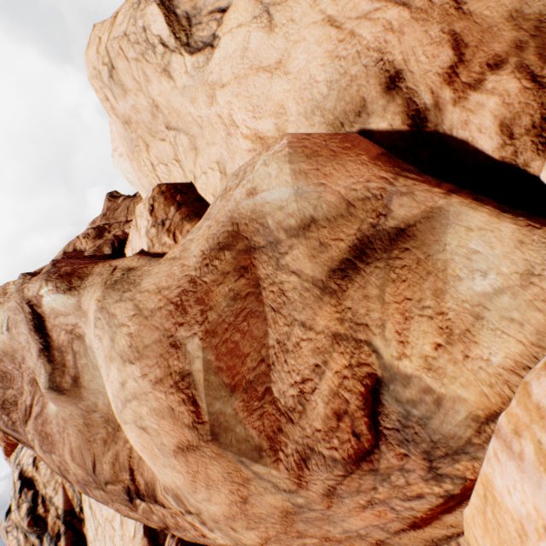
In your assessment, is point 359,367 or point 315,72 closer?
point 359,367

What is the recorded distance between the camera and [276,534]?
4.78 m

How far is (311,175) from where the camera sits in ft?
13.8

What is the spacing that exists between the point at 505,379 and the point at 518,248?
5.27 feet

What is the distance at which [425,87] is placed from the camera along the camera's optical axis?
460cm

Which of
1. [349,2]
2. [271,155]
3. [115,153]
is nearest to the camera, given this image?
[271,155]

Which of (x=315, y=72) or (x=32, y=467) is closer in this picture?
(x=315, y=72)

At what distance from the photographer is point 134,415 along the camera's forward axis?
457 cm

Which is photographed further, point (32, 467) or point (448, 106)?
point (32, 467)

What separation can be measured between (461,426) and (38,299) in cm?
907

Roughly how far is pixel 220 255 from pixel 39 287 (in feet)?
18.3

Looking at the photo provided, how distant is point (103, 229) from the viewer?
30.1 m

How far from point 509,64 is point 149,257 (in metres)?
7.22

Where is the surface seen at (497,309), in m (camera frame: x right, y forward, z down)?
(2.81, 3.41, 0.45)

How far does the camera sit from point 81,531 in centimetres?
1108

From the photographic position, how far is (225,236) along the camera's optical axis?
15.2 feet

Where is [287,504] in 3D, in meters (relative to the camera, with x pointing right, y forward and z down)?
(0.23, 4.16, 3.53)

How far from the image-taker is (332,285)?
166 inches

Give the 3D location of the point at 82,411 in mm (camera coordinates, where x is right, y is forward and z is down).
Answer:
(-4777, 6840, 3473)

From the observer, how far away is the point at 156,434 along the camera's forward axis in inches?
177

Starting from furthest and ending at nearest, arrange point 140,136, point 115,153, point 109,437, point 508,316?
point 115,153 → point 140,136 → point 109,437 → point 508,316

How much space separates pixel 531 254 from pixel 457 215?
3.14 feet

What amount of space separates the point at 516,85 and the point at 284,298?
485 centimetres
